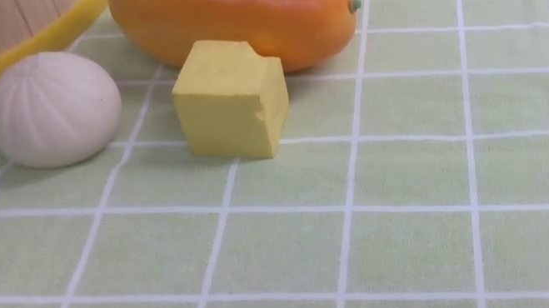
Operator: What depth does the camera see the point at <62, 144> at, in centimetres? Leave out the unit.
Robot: 31.6
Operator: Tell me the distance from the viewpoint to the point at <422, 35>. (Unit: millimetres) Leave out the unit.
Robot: 360
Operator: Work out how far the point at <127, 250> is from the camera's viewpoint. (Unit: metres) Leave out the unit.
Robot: 0.294
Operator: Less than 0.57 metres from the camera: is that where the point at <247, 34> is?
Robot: Yes.
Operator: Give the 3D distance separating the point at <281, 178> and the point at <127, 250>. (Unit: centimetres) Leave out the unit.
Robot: 6.4
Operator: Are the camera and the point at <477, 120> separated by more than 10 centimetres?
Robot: Yes.
